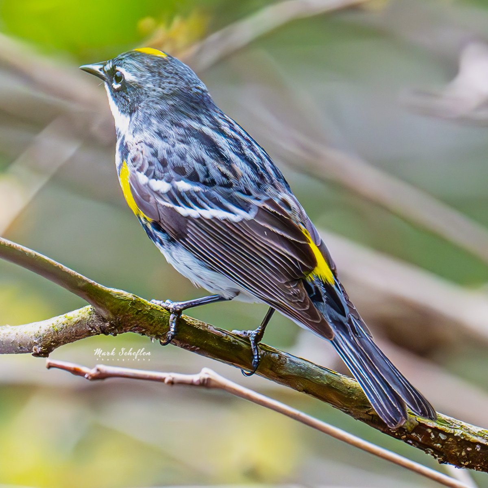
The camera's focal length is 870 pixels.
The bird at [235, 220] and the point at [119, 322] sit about 0.046 meters from each other.
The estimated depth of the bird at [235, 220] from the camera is 0.227 meters.
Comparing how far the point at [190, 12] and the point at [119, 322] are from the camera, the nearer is the point at [119, 322].
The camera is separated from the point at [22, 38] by 0.296 meters.
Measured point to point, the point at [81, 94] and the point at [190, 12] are 0.049 meters apart.
